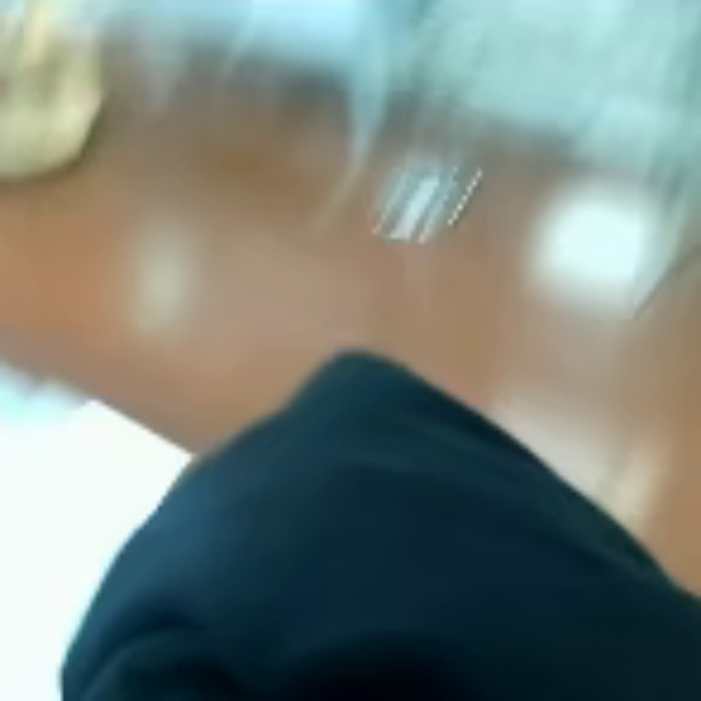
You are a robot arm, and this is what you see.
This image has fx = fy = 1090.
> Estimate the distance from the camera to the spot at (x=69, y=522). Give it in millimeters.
921 millimetres
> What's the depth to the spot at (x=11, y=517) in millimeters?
924 millimetres
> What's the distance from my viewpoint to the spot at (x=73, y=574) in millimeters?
871 millimetres
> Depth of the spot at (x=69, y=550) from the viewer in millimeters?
893 millimetres
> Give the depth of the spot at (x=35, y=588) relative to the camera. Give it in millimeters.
857 millimetres
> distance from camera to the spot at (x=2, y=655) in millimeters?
802 millimetres
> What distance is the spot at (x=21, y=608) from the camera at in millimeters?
841 millimetres
